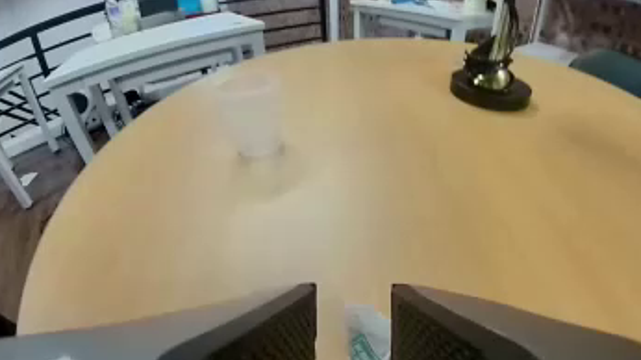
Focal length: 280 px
Measured across, the cup located at (251, 97) comes to 6.0 cm.
